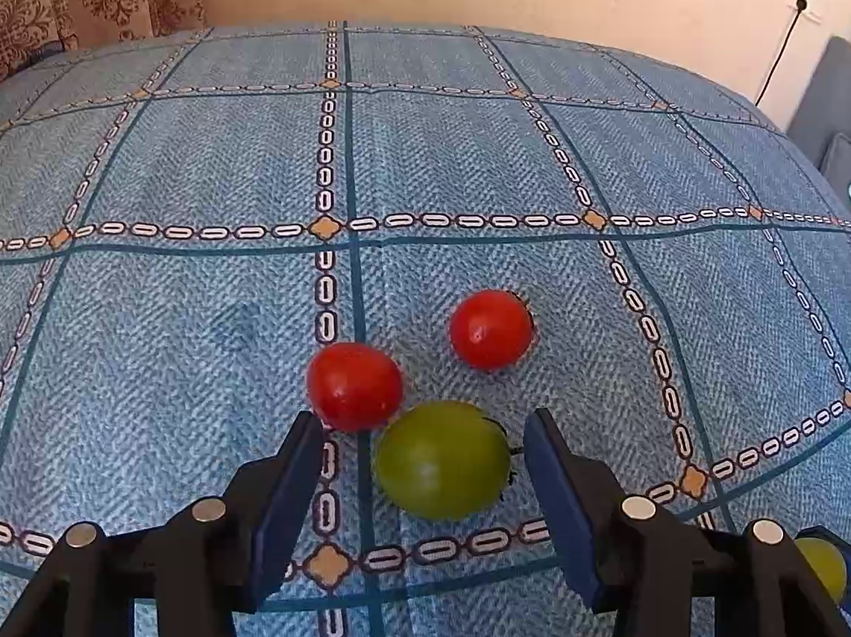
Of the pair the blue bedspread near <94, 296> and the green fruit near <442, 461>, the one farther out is the blue bedspread.
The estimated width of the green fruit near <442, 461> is 3.3 cm.
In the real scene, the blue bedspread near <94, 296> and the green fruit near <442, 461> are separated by 14.4 cm, point to point.
